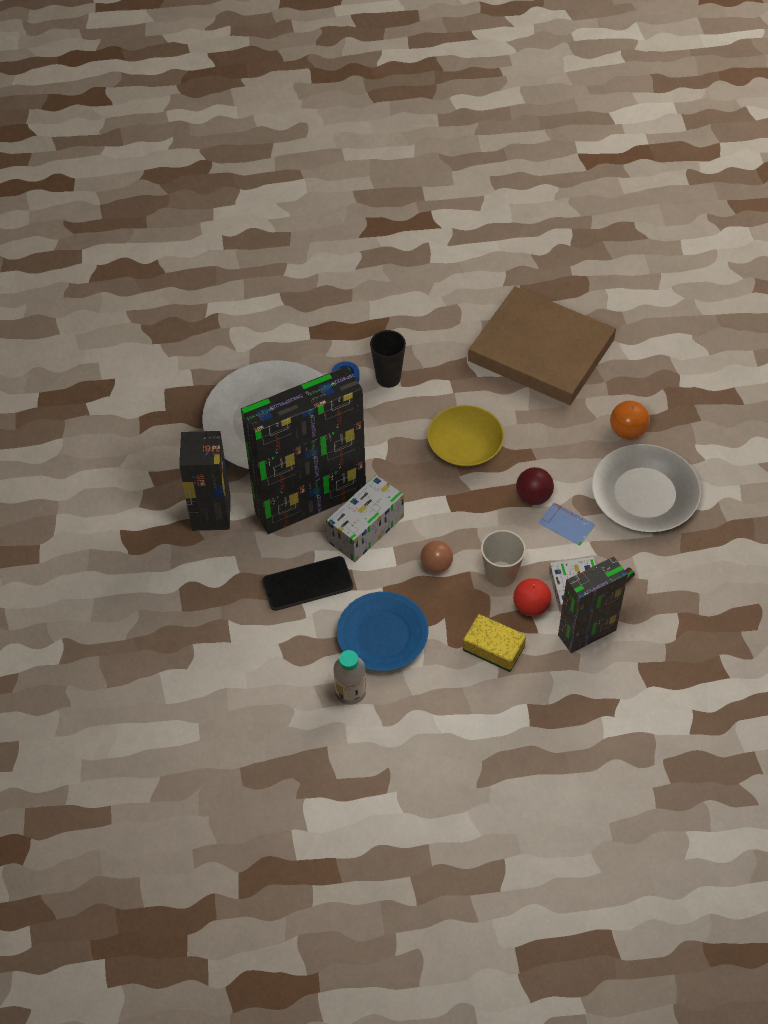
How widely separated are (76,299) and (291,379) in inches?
18.94

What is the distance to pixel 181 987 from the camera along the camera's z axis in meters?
2.356

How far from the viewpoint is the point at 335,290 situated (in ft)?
10.320

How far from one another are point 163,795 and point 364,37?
1.864 metres

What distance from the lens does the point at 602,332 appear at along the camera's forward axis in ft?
9.939

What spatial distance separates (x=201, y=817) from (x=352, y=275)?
1174mm

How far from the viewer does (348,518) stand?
2.748 meters

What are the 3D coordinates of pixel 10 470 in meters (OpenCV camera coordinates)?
(-0.677, -0.075, 2.903)

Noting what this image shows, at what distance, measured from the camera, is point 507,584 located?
8.995 feet

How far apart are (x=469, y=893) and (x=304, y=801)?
29.7 centimetres

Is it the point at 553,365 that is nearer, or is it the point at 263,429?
the point at 263,429

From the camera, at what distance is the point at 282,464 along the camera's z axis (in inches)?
105.37

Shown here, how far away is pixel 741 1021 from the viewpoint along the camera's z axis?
231.8 centimetres

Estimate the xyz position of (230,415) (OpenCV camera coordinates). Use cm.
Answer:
(-28.4, -17.8, 296.2)

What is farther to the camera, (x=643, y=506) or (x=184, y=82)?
(x=184, y=82)

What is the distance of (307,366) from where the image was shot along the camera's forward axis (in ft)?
9.872

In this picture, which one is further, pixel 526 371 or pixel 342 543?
pixel 526 371
